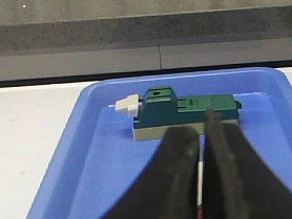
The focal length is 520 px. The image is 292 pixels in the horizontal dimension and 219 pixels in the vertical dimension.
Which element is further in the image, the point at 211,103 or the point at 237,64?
the point at 237,64

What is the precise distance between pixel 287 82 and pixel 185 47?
0.176 meters

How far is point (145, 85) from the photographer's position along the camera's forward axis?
663 mm

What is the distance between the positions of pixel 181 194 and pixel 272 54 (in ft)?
2.223

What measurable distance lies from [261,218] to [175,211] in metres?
0.013

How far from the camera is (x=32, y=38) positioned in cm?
73.9

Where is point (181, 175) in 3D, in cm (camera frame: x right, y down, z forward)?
(0.6, 1.1, 9.0)

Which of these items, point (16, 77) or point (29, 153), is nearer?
point (29, 153)

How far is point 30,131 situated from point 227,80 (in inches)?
9.74

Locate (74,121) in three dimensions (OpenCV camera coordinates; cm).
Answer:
(-7.8, 1.3, 58.6)

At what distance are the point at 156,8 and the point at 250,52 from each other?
15.0 centimetres

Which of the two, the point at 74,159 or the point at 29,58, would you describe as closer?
the point at 74,159

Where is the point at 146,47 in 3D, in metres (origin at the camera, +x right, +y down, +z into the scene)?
(0.000, -0.088, 0.738)

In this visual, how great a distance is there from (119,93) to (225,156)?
1.883 feet

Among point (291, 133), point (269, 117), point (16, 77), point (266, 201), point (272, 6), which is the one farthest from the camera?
point (16, 77)

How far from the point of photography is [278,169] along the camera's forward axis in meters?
0.499

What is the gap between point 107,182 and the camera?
0.517 meters

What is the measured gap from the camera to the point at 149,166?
94mm

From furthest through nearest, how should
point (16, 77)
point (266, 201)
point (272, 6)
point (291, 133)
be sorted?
point (16, 77) > point (272, 6) > point (291, 133) > point (266, 201)

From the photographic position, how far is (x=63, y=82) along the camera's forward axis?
77.7 cm

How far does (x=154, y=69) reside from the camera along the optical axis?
2.479ft

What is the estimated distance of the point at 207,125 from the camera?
13.5 cm

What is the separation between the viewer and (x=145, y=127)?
57.2cm
